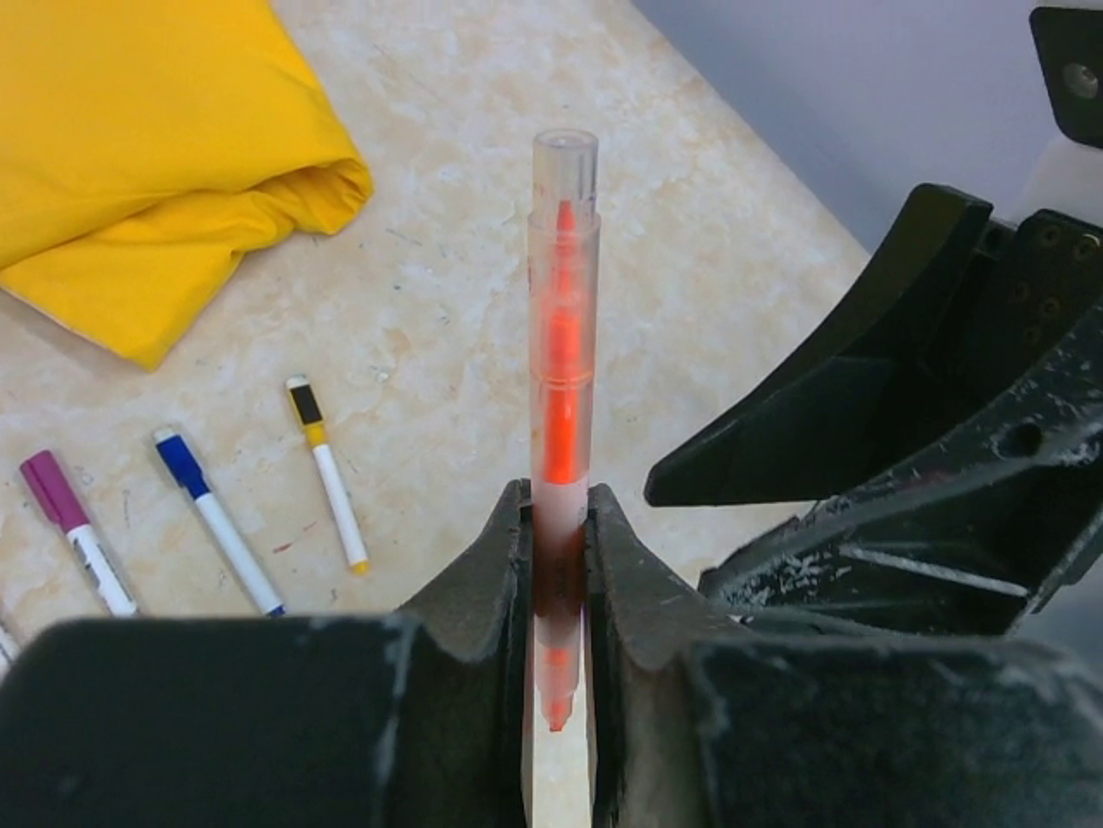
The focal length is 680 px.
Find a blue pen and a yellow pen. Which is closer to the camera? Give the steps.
Blue pen: pixel (174, 449), depth ≈ 32.7 cm
Yellow pen: pixel (304, 404), depth ≈ 36.2 cm
Depths: 32.7 < 36.2
Answer: blue pen
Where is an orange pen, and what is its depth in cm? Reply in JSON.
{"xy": [564, 223], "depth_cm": 8.7}
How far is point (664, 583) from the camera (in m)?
0.09
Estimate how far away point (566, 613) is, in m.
0.13
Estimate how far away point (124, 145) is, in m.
0.33
